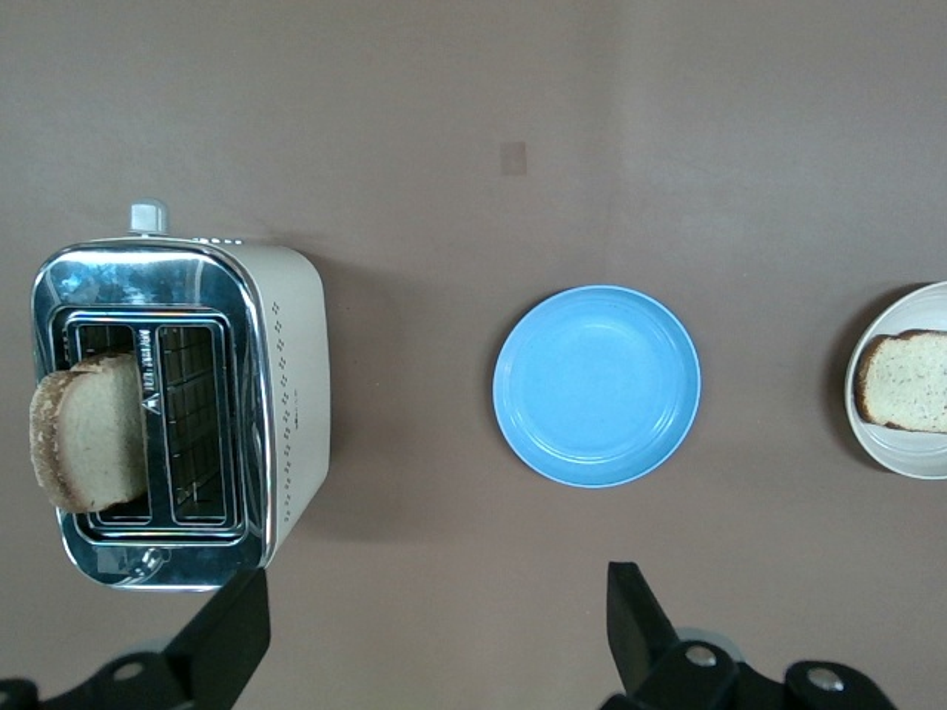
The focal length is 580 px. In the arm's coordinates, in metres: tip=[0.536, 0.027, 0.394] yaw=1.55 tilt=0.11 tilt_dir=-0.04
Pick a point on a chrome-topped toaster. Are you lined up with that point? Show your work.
Chrome-topped toaster: pixel (185, 407)
Going straight down, the gripper lands at: (468, 344)
Offset right in the image ~ -0.200 m
Offset up in the image ~ -0.015 m
Image right, in the arm's axes = (cos(yaw), sin(yaw)) = (cos(1.55), sin(1.55)) = (0.021, 1.000)
Image up, in the arm's axes = (-sin(yaw), cos(yaw)) = (-1.000, 0.021)
Move = offset right * image right + offset up * image up = -0.200 * (0.021, 1.000) + (-0.015) * (-1.000, 0.021) = (0.011, -0.200) m
Goal = tip + move = (0.536, 0.027) + (0.011, -0.200) = (0.547, -0.173) m
Length of the move = sqrt(0.011**2 + (-0.200)**2) = 0.200 m
Lined up (within 0.02 m)? 0.200 >= 0.02, so no
